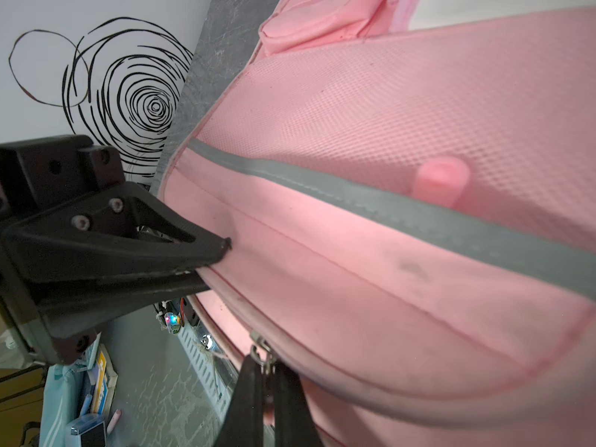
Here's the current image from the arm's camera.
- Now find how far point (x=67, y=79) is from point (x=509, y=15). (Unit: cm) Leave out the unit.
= 64.7
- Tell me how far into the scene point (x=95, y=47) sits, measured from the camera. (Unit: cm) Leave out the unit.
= 44.1
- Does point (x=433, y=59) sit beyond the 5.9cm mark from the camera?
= yep
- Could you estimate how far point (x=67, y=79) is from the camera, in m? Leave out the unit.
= 0.427
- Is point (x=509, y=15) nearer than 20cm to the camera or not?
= yep
